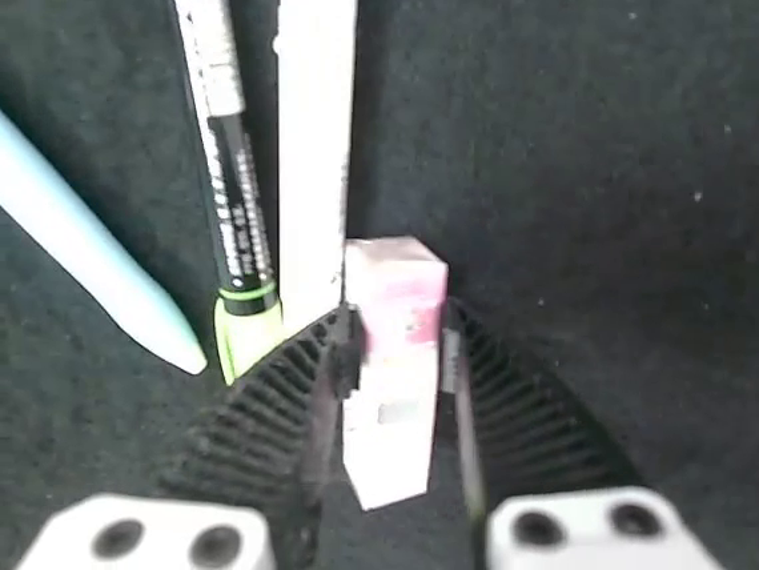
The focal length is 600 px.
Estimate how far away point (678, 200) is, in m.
0.114
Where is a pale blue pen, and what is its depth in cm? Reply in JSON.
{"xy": [80, 252], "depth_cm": 11.7}
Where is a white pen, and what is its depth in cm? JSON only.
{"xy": [317, 105], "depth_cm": 10.4}
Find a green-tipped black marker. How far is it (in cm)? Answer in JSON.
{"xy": [229, 185], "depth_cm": 11.2}
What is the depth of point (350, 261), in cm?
11.9
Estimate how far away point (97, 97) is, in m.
0.110
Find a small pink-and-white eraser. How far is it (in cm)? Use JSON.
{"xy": [396, 288], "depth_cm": 11.5}
